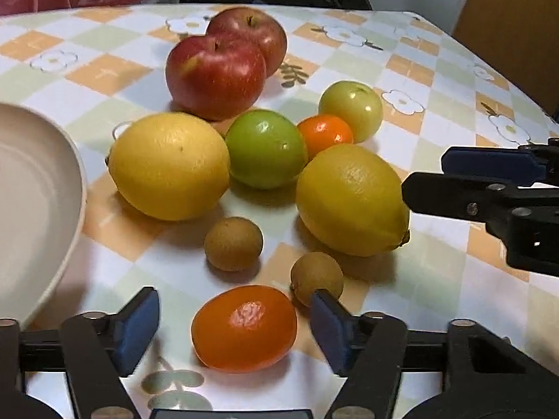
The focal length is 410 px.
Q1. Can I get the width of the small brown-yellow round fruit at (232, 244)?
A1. roughly 28 millimeters

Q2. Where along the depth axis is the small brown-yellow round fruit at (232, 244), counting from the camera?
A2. roughly 190 millimeters

